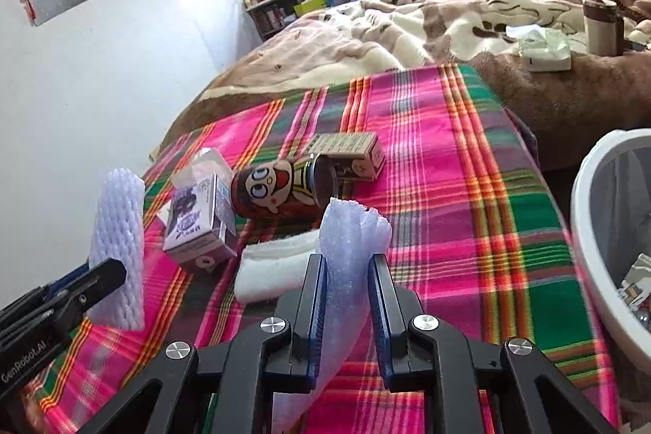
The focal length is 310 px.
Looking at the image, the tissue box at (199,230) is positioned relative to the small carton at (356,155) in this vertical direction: down.
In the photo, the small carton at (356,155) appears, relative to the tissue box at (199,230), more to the right.
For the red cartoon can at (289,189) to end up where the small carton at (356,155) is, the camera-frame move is 2.1 in to the right, 1.1 in up and 0.7 in forward.
